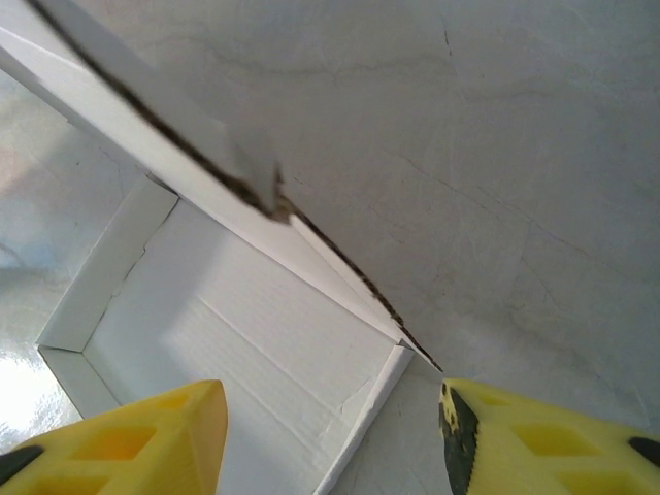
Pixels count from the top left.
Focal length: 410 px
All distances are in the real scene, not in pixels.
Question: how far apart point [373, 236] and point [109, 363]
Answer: That's roughly 0.196 meters.

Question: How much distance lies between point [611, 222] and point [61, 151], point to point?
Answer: Somewhere around 0.419 meters.

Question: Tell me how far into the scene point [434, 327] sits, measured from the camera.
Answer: Point [434, 327] sits about 0.186 meters away.

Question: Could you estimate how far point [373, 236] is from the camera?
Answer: Around 0.211 meters.

